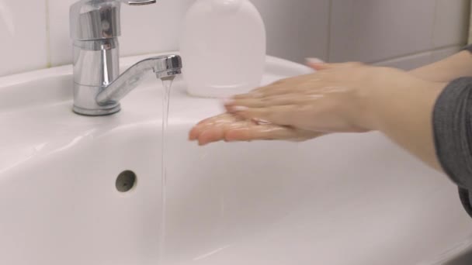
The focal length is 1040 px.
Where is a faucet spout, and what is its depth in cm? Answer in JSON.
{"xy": [137, 77], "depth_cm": 106.6}
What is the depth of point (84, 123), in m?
1.100
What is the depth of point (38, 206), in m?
1.019
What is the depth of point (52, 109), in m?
1.132
